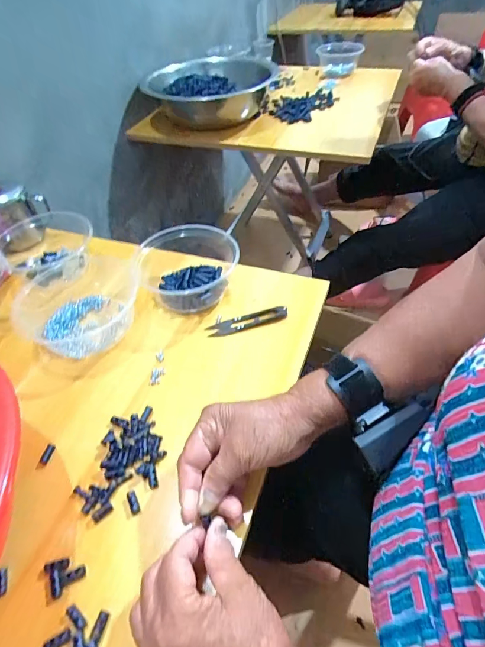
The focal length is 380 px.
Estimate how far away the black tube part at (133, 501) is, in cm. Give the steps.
Edge pixels: (130, 491), (136, 514)
True size ≈ 2.2 cm
Apparent size = √((136 − 130)² + (514 − 491)²) = 24 px
Distance from the camera = focal length × true size / apparent size = 380 × 2.2 / 24 = 34.8 cm
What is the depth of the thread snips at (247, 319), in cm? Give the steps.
Edge pixels: (206, 330), (287, 310)
True size ≈ 10.5 cm
Apparent size = √((287 − 206)² + (330 − 310)²) = 83 px
Distance from the camera = focal length × true size / apparent size = 380 × 10.5 / 83 = 48.1 cm
